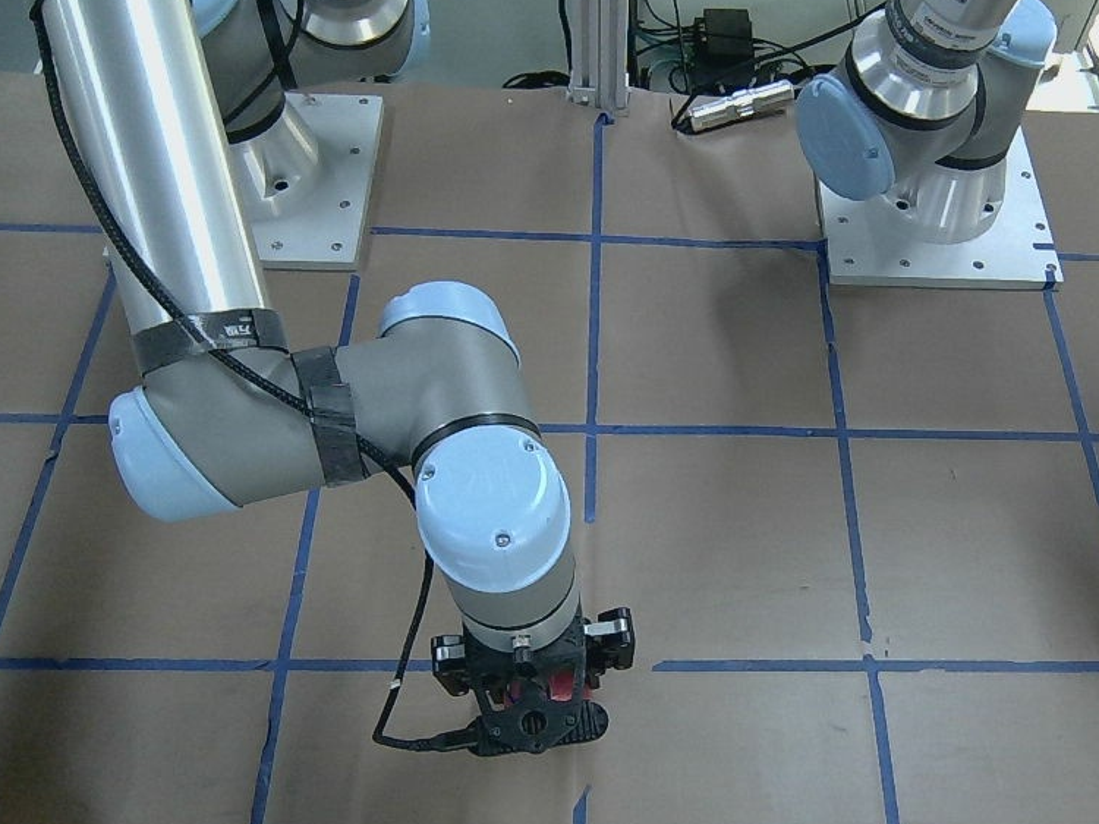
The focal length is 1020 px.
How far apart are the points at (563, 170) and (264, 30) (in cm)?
33.7
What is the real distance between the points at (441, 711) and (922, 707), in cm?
39.6
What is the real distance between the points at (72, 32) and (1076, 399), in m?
0.88
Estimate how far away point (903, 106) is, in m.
0.85
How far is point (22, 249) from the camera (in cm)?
105.0
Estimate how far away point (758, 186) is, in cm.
114.4
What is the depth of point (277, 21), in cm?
91.9
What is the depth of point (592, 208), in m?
1.11
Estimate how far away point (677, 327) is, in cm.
103.8
